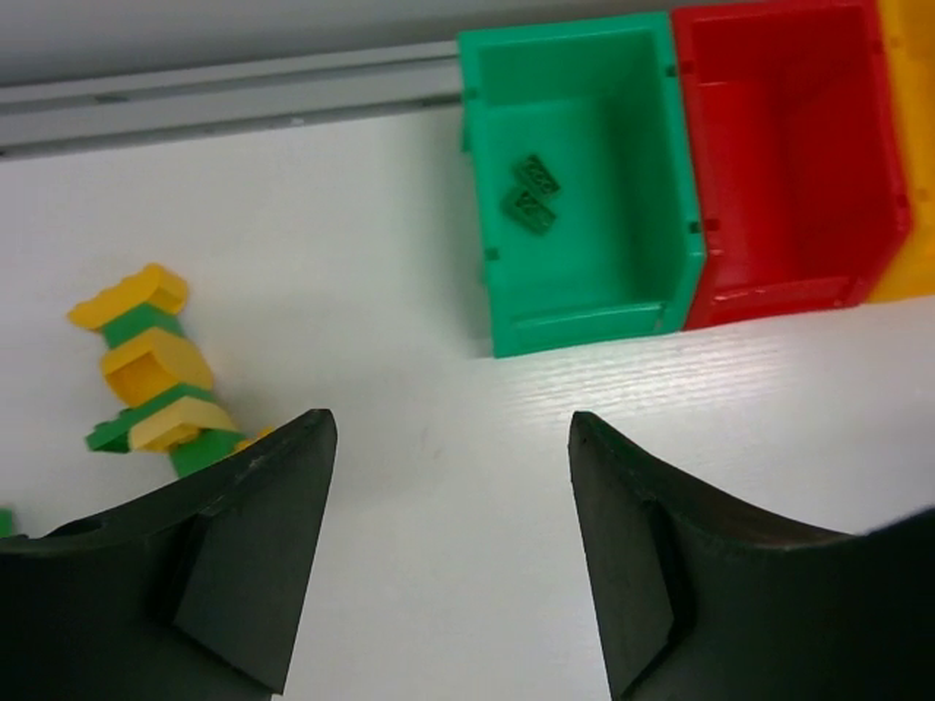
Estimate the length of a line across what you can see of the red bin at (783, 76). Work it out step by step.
Physical size ≈ 11.8 cm
Edges: (694, 166), (897, 156)
Apparent size = √((897 − 694)² + (166 − 156)²) = 203 px
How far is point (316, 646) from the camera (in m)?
0.372
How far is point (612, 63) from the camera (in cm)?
34.2
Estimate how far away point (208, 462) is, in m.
0.330
